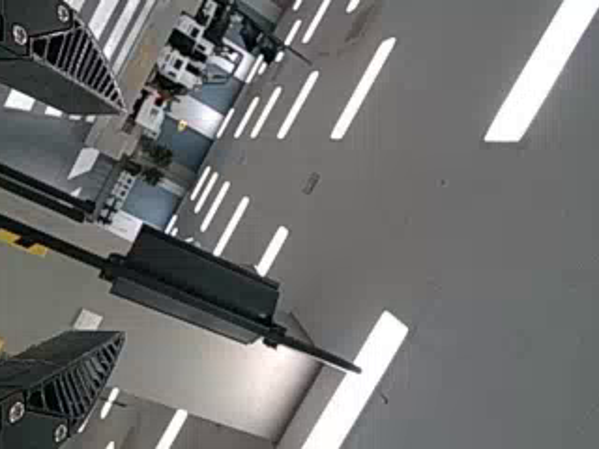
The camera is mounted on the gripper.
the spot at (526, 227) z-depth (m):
2.0
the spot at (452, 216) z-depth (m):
2.4
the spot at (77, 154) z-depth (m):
5.7
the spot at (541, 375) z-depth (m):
1.6
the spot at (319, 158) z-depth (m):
4.7
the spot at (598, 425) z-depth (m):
1.4
